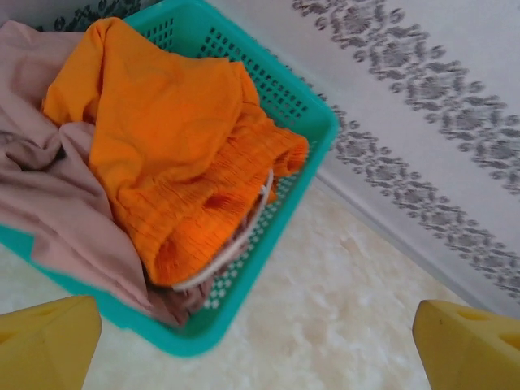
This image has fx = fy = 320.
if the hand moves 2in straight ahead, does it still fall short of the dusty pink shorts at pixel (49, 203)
Yes
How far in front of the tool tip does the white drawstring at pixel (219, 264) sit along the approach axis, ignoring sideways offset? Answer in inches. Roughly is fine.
Approx. 6in
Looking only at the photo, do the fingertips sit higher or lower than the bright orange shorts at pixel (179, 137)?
Lower
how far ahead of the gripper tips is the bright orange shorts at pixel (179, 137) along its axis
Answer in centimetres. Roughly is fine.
Approx. 22cm
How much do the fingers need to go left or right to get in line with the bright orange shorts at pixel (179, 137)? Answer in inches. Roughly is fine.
Left 3in
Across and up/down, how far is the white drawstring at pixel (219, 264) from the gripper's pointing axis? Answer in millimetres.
Left 31mm / down 97mm
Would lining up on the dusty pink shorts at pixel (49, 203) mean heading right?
No
